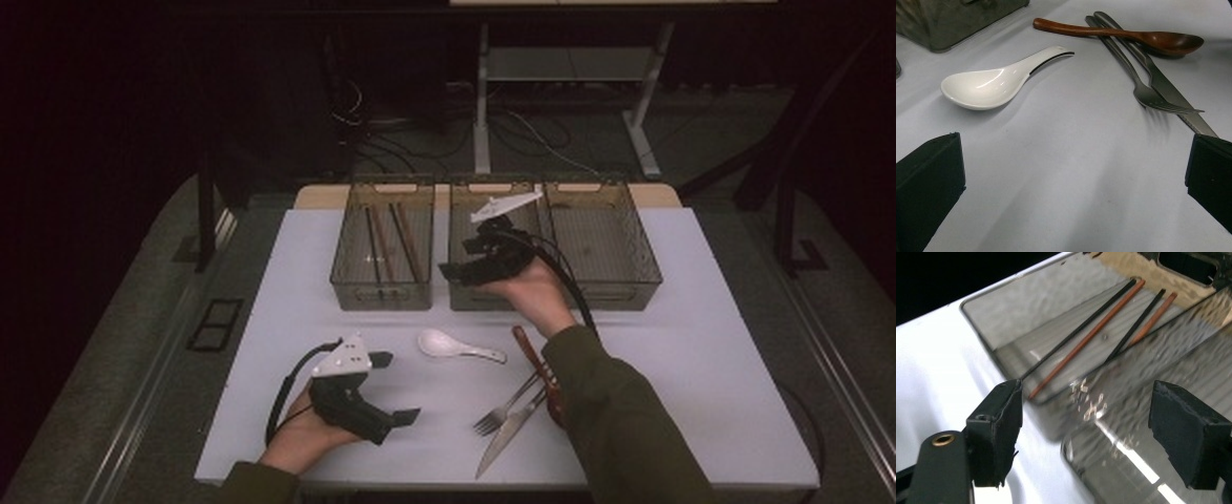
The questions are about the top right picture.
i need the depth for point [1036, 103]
18.0cm.

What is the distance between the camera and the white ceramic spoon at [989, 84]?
17.2cm.

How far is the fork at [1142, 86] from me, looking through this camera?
21.3cm.

